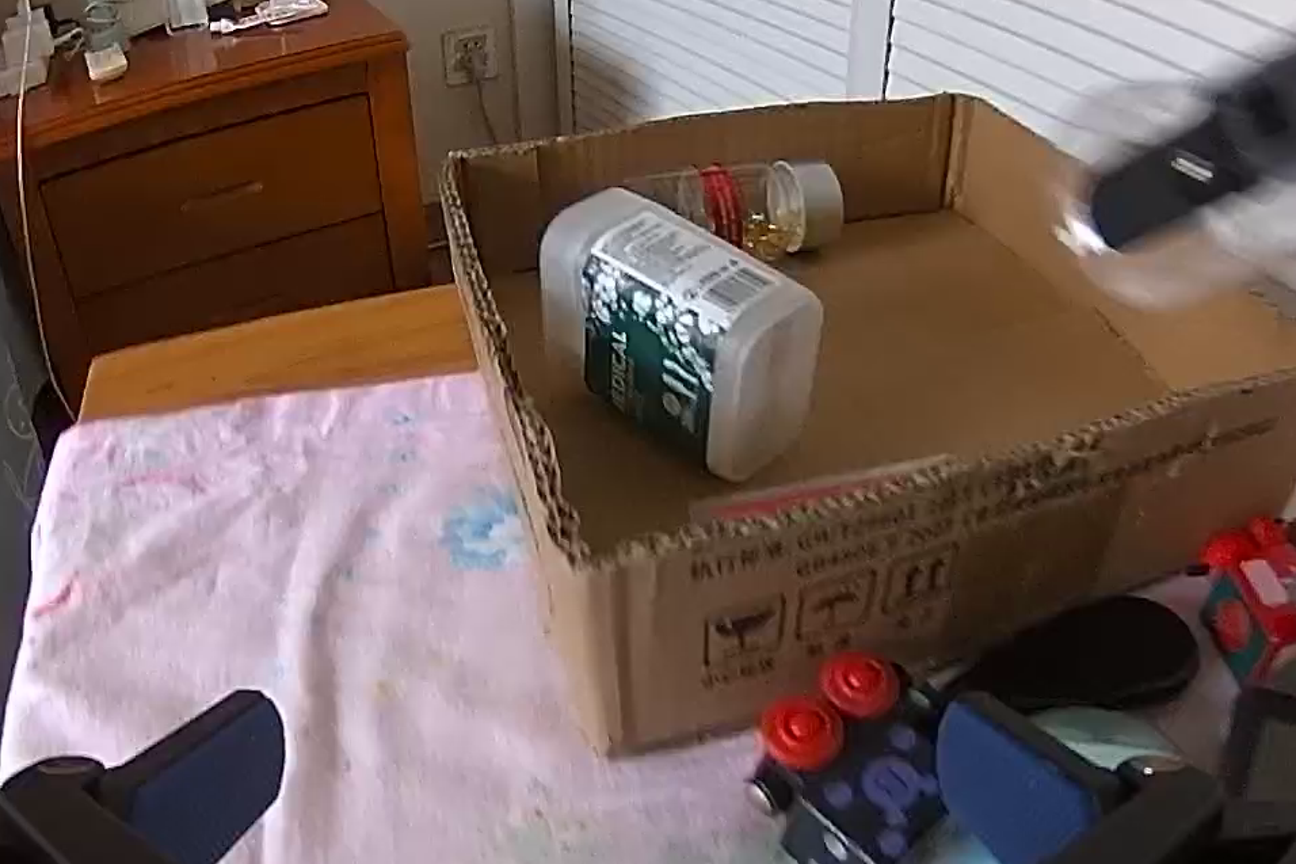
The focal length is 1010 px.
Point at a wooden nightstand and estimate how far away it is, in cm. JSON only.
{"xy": [243, 178], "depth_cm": 103.3}
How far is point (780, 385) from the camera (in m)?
0.297
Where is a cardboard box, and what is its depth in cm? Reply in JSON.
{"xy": [1011, 350], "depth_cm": 37.3}
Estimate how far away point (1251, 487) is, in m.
0.274
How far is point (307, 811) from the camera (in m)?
0.249
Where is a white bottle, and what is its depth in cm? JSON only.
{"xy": [702, 343], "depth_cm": 28.1}
